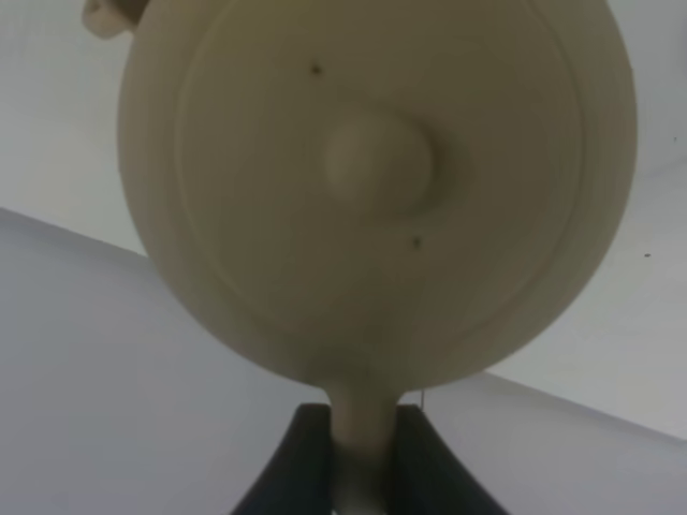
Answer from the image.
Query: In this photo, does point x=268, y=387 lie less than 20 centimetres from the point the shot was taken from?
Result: no
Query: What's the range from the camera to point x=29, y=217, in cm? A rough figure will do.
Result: around 34 centimetres
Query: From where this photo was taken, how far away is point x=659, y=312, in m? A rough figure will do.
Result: around 0.36 metres
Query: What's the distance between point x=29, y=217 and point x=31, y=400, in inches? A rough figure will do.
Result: around 5 inches
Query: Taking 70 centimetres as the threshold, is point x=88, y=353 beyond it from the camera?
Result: no
